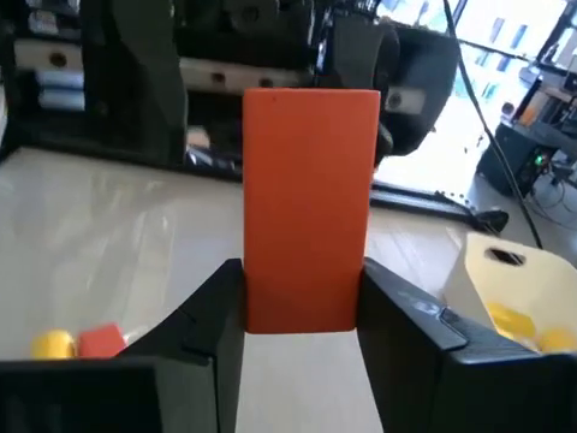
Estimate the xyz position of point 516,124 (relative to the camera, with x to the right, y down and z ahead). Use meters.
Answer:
(2.018, -0.817, 3.526)

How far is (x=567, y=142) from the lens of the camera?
3197 mm

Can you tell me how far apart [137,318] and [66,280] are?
8.0 centimetres

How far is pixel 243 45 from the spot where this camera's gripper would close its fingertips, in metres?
0.102

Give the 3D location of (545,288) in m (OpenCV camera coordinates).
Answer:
(0.319, 0.089, 0.497)

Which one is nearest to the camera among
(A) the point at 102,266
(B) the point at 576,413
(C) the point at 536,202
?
(B) the point at 576,413

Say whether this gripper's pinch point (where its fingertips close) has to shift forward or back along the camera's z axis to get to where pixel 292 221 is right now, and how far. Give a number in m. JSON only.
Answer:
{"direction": "back", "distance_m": 0.020}

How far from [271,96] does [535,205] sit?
3.741m

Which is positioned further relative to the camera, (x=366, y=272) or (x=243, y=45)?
(x=243, y=45)

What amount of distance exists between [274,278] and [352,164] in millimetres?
32

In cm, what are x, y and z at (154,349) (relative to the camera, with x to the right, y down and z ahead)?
(-2.1, 2.1, 5.9)

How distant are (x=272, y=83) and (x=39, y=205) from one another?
0.390 metres

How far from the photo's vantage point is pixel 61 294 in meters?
0.344

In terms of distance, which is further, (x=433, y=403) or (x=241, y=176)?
(x=241, y=176)

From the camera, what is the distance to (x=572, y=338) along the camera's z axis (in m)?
0.444

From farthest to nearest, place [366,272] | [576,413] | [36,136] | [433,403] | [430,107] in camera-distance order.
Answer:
[36,136] > [430,107] > [366,272] > [433,403] > [576,413]

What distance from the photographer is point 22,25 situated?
135 mm

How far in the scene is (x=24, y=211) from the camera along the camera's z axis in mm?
418

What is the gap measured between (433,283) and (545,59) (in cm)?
426.8

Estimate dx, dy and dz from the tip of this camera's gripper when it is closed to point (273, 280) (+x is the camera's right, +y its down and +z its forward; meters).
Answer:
(-0.009, -0.002, -0.017)

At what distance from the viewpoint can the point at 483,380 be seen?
5.2 centimetres

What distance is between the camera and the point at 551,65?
11.872 ft

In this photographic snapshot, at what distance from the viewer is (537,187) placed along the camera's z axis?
11.254 ft

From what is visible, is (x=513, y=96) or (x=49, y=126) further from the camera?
(x=513, y=96)

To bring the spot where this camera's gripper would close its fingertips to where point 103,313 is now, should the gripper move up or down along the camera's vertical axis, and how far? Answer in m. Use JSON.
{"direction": "down", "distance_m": 0.069}

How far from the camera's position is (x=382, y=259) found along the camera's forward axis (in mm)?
533

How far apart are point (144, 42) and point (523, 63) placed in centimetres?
468.5
